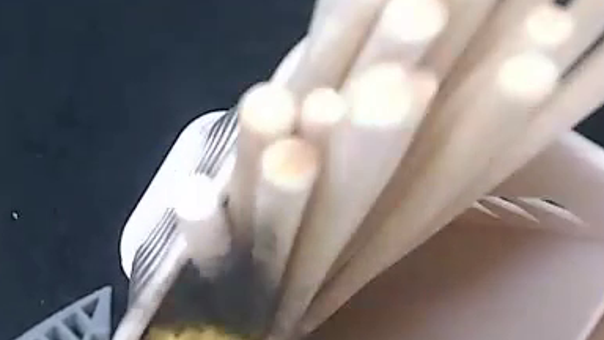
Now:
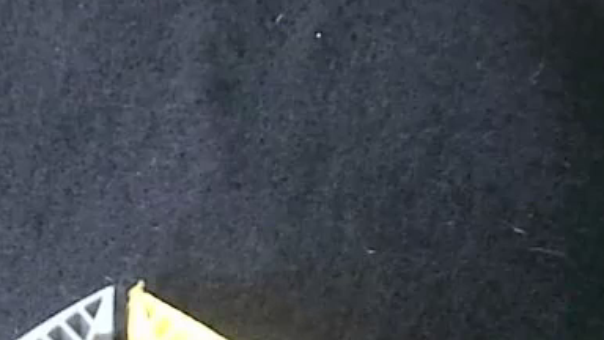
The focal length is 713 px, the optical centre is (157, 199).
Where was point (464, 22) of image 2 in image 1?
out of view
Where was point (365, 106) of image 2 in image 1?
out of view
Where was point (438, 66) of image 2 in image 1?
out of view
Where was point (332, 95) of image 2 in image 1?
out of view
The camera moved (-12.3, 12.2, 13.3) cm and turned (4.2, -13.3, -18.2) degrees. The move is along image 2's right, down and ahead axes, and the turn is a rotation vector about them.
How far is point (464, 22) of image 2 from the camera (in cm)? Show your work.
Match in image 1: out of view, so can't triangulate
Depth by eye ≈ 13.4 cm
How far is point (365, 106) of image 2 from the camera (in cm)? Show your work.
Match in image 1: out of view, so can't triangulate
Depth by eye ≈ 13.5 cm
